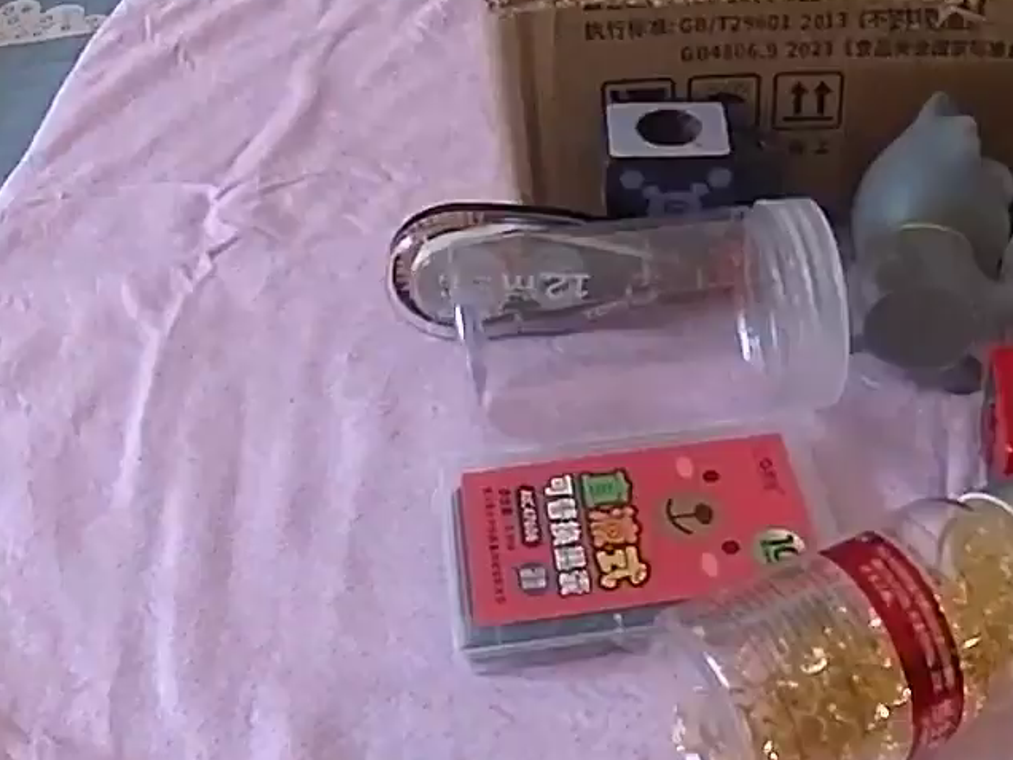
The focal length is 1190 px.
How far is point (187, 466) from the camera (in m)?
0.293
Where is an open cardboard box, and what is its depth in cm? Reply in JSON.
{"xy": [886, 59], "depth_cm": 30.7}
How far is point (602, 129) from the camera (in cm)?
32.0
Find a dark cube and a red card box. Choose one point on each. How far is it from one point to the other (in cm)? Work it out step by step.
Dark cube: at (671, 155), depth ≈ 29.5 cm
Red card box: at (615, 552), depth ≈ 25.9 cm
Gap across the image ≈ 10.2 cm
Depth gap = 29.5 - 25.9 = 3.6 cm
Total distance = √(gap across the image² + depth gap²) = √(10.2² + 3.6²) = 10.8 cm
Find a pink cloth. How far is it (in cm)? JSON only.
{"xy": [188, 344], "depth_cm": 32.3}
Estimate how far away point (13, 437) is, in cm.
30.1
